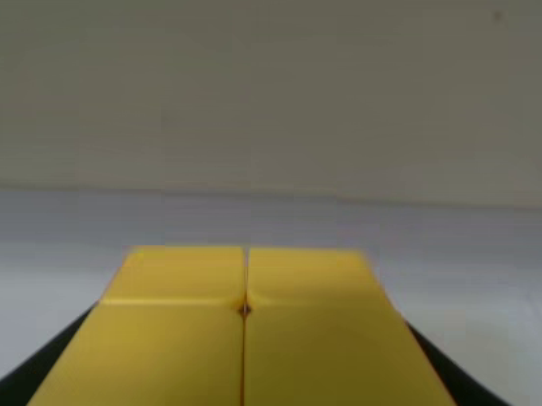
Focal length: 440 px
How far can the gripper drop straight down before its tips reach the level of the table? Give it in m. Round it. 0.07 m
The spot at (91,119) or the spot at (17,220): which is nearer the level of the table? the spot at (17,220)
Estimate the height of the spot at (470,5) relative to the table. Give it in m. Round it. 0.11 m
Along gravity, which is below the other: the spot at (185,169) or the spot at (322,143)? the spot at (185,169)
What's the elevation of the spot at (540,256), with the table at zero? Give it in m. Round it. 0.00 m
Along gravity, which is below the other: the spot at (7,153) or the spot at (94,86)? the spot at (7,153)
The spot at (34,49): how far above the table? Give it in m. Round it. 0.08 m
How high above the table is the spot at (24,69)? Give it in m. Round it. 0.07 m
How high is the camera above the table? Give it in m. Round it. 0.15 m
